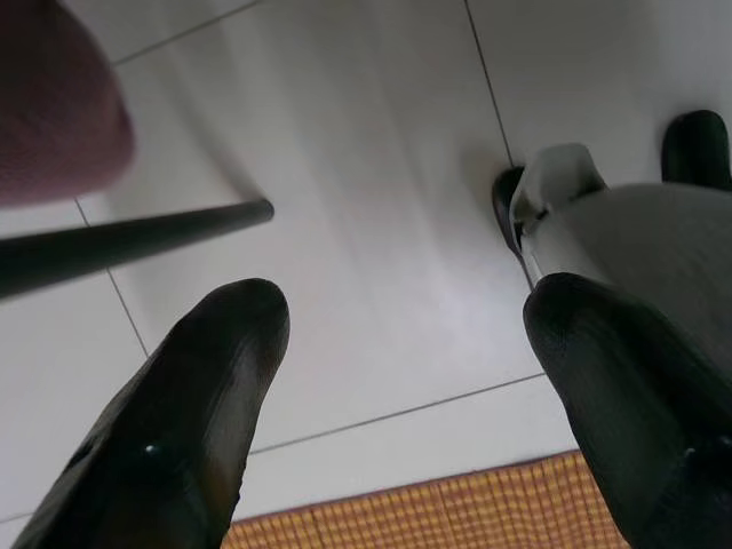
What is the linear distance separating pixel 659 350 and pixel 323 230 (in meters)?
0.550

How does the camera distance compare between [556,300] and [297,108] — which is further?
[297,108]

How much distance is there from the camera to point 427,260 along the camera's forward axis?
59.6 centimetres

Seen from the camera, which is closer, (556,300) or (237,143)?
(556,300)

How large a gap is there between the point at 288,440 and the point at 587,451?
64.6 cm

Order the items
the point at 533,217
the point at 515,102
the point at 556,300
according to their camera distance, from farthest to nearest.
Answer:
the point at 515,102 > the point at 533,217 > the point at 556,300

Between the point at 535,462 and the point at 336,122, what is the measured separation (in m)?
0.538

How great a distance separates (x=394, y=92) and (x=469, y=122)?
0.096 metres

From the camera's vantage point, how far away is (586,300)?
82 mm

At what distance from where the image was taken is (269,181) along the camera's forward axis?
59.2cm

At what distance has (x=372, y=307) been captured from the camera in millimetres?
620

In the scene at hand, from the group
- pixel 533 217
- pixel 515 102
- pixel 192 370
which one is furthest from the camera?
pixel 515 102

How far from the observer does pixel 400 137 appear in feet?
1.847

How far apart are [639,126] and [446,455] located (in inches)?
19.47

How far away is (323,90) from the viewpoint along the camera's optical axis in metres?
0.560

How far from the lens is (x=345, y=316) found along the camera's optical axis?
0.628 m

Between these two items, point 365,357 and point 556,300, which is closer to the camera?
point 556,300

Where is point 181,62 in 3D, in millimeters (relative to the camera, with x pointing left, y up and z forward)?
(232, 257, 571)

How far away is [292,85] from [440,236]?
0.258 m

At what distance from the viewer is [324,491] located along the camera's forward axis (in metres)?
0.707

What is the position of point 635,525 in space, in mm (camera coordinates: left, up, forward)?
(-38, -37, 67)

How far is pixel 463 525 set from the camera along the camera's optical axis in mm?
705

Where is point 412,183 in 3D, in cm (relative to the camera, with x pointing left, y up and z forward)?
(-5.2, 10.8, 57.5)
